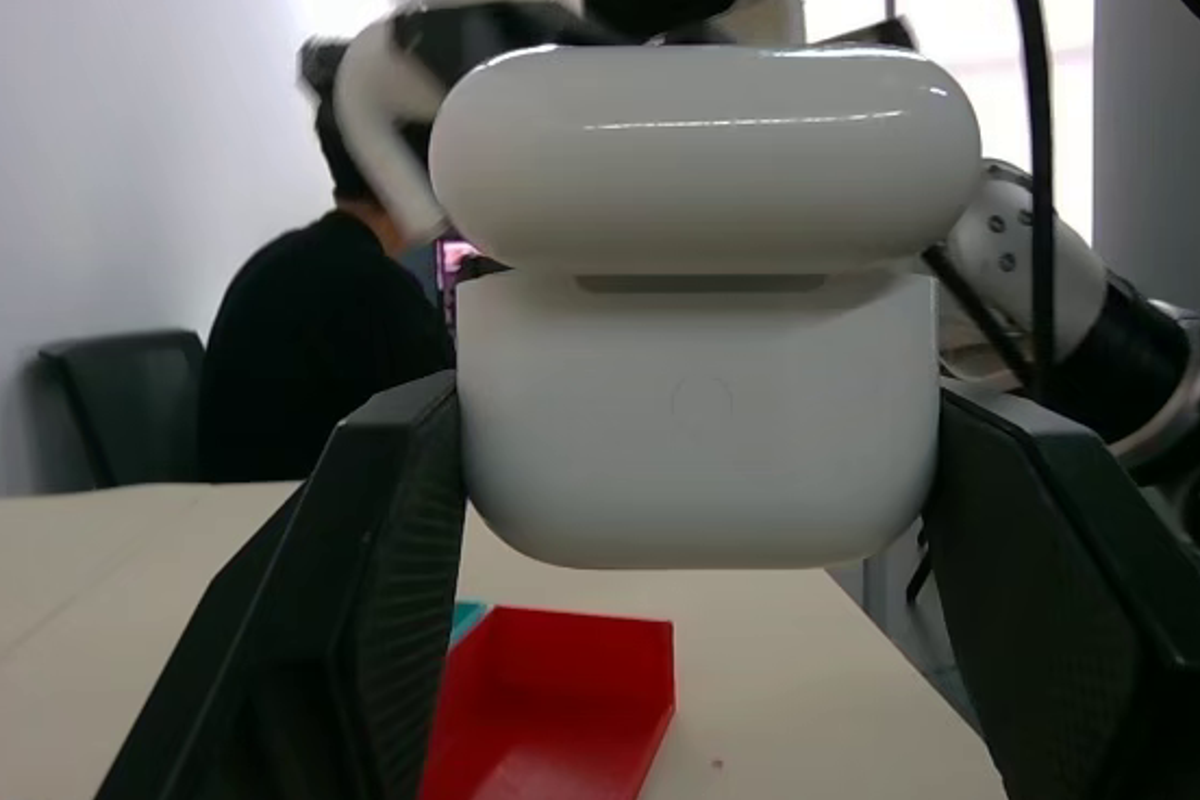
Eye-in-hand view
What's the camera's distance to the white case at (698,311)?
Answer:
86 mm
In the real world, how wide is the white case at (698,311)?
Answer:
51 mm
